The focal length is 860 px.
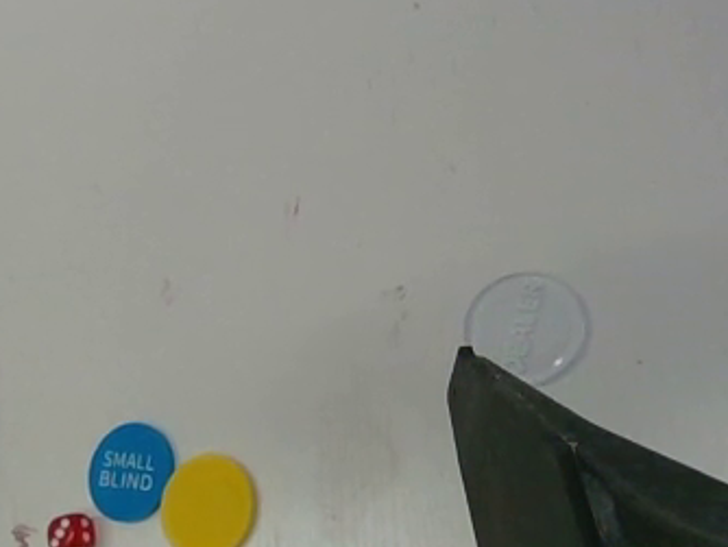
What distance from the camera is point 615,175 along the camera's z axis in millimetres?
393

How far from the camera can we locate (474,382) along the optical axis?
137 millimetres

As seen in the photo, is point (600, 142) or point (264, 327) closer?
point (600, 142)

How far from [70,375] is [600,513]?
0.420 m

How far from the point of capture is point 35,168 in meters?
0.536

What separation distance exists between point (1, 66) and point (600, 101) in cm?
41.6

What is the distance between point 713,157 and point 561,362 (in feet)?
0.355

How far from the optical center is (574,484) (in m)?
0.096

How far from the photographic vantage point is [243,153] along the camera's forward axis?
18.71 inches

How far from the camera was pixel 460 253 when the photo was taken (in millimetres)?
405

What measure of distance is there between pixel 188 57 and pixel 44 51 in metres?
0.130

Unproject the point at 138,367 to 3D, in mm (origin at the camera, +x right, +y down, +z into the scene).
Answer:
(-121, 50, 449)

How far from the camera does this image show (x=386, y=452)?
383mm

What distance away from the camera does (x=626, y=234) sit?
1.250ft

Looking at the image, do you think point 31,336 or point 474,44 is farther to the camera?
point 31,336

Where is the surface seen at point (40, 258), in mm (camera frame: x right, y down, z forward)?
(-198, -9, 505)

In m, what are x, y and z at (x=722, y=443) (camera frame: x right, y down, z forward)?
(0.133, 0.064, 0.339)

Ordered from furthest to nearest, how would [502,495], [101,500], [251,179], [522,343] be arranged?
1. [251,179]
2. [101,500]
3. [522,343]
4. [502,495]

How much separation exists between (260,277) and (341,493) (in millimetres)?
119

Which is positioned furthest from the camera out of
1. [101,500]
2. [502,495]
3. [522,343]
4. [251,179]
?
[251,179]

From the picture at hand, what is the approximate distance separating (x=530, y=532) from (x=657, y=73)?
0.336m

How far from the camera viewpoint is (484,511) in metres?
0.132

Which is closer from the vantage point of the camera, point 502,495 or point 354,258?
point 502,495
